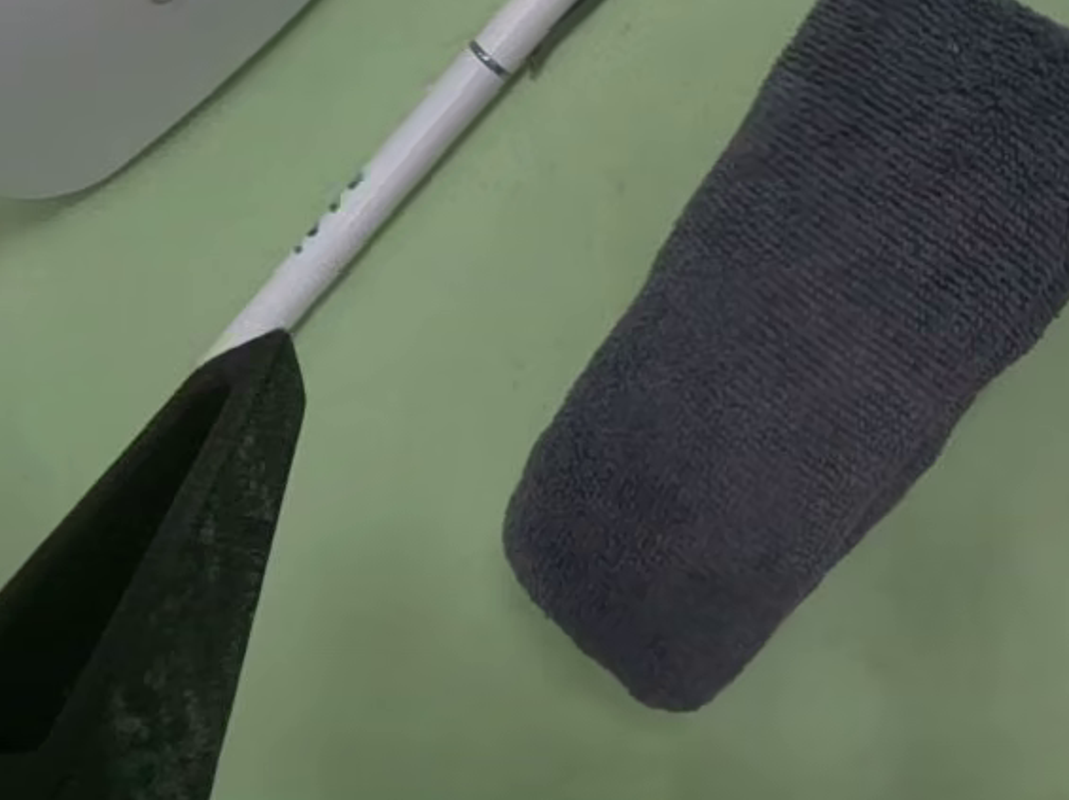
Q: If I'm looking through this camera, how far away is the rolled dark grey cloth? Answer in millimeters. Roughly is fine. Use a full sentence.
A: The rolled dark grey cloth has a depth from the camera of 172 millimetres.
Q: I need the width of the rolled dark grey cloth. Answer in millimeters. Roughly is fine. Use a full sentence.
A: The true width of the rolled dark grey cloth is 52 millimetres.
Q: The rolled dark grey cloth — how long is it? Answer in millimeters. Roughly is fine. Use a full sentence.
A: The real-world length of the rolled dark grey cloth comes to approximately 116 millimetres.
